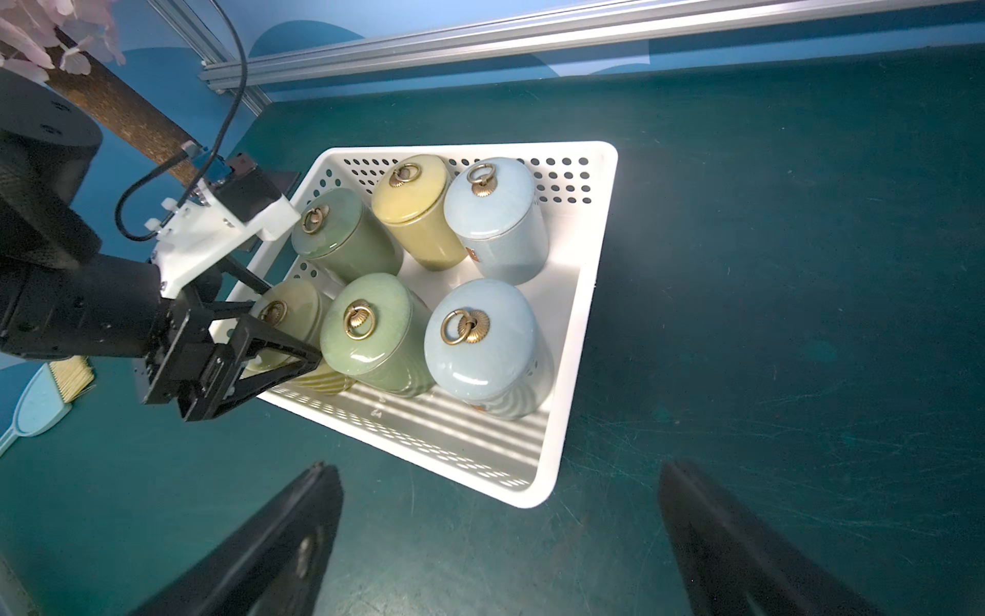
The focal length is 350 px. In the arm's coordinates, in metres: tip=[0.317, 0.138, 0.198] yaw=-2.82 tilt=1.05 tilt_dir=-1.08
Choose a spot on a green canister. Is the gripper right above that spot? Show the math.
Green canister: pixel (367, 342)
Where the gripper would land: (568, 515)
Gap right in the picture ≈ -0.128 m
Gap up in the picture ≈ 0.101 m
Picture right, in the arm's axes = (cos(yaw), sin(yaw)) = (cos(-2.82), sin(-2.82)) = (-0.949, -0.316)
Picture up, in the arm's axes = (-sin(yaw), cos(yaw)) = (0.316, -0.949)
Move = gap right × picture right + gap up × picture up = -0.128 × (-0.949, -0.316) + 0.101 × (0.316, -0.949) = (0.153, -0.055) m
New position = tip + move = (0.317, 0.138) + (0.153, -0.055) = (0.470, 0.083) m
Distance to move = √(0.153² + (-0.055)²) = 0.163 m
Lined up (within 0.02 m)? 0.163 ≥ 0.02, so no
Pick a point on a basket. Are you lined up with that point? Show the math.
Basket: pixel (586, 267)
Where the gripper would land: (568, 515)
Gap right in the picture ≈ 0.037 m
Gap up in the picture ≈ 0.139 m
Picture right, in the arm's axes = (cos(yaw), sin(yaw)) = (cos(-2.82), sin(-2.82)) = (-0.949, -0.316)
Picture up, in the arm's axes = (-sin(yaw), cos(yaw)) = (0.316, -0.949)
Move = gap right × picture right + gap up × picture up = 0.037 × (-0.949, -0.316) + 0.139 × (0.316, -0.949) = (0.009, -0.144) m
New position = tip + move = (0.317, 0.138) + (0.009, -0.144) = (0.326, -0.006) m
Distance to move = √(0.009² + (-0.144)²) = 0.144 m
Lined up (within 0.02 m)? 0.144 ≥ 0.02, so no
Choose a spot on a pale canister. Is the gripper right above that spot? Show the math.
Pale canister: pixel (298, 307)
Where the gripper would land: (568, 515)
Gap right in the picture ≈ -0.204 m
Gap up in the picture ≈ 0.140 m
Picture right, in the arm's axes = (cos(yaw), sin(yaw)) = (cos(-2.82), sin(-2.82)) = (-0.949, -0.316)
Picture up, in the arm's axes = (-sin(yaw), cos(yaw)) = (0.316, -0.949)
Move = gap right × picture right + gap up × picture up = -0.204 × (-0.949, -0.316) + 0.140 × (0.316, -0.949) = (0.238, -0.068) m
New position = tip + move = (0.317, 0.138) + (0.238, -0.068) = (0.555, 0.070) m
Distance to move = √(0.238² + (-0.068)²) = 0.248 m
Lined up (within 0.02 m)? 0.248 ≥ 0.02, so no
